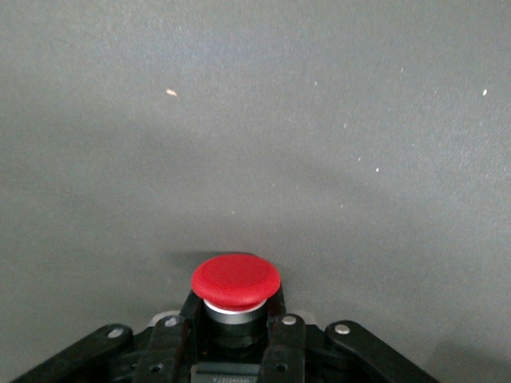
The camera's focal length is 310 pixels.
### Would you mind estimating how wide the red button @ [235, 282] is? Tell me briefly.
0.038 metres wide.

